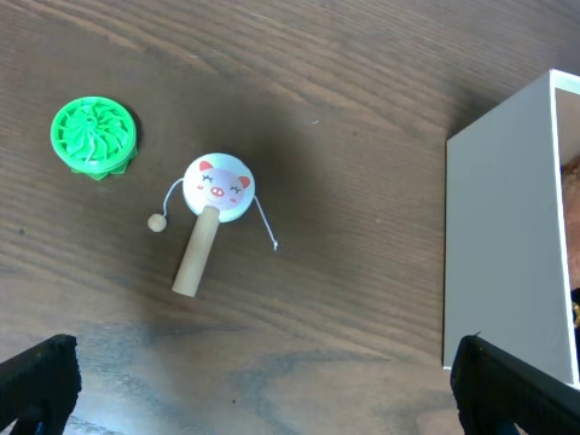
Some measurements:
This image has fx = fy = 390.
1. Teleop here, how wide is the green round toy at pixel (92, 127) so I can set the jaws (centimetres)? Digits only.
5.1
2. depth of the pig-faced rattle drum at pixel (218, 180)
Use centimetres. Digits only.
27.2
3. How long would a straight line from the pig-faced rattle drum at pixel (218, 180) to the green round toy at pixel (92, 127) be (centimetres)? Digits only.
8.7
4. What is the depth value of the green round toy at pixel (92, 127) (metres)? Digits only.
0.247
